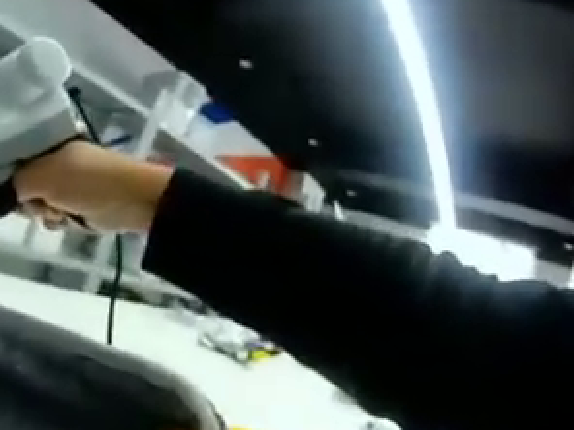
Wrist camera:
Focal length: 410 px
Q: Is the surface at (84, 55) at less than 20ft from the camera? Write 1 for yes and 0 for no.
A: 1
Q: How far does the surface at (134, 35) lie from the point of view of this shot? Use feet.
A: Approx. 10.3ft.
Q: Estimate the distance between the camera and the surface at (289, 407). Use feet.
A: Approx. 2.7ft.
